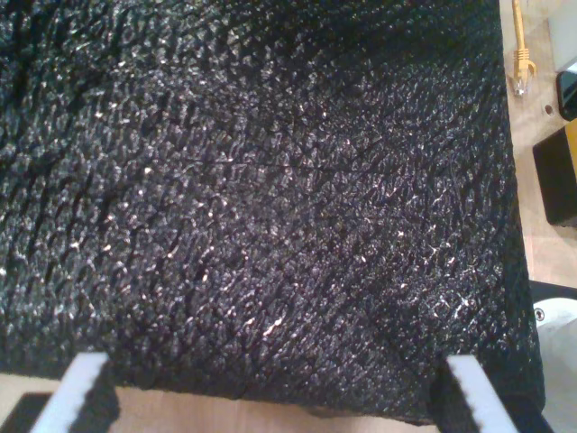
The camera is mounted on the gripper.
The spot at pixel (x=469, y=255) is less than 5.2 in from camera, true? no
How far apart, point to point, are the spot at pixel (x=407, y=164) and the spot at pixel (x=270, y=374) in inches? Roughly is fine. 5 in
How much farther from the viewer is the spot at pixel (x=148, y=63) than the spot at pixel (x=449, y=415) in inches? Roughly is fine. 6 in
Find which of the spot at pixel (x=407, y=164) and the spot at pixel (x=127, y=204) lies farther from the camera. the spot at pixel (x=407, y=164)
